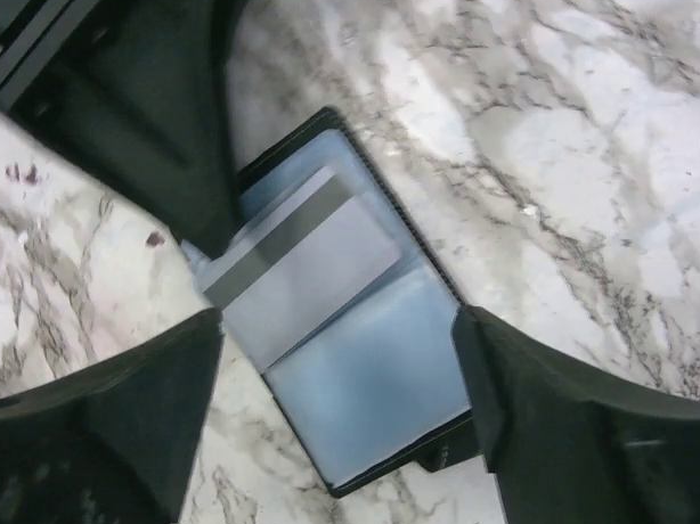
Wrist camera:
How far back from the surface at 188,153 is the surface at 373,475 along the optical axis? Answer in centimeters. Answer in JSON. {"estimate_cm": 5.3}
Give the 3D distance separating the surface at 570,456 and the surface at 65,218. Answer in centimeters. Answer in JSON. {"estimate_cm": 25.6}
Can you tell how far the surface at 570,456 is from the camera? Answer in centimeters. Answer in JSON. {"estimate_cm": 7.6}
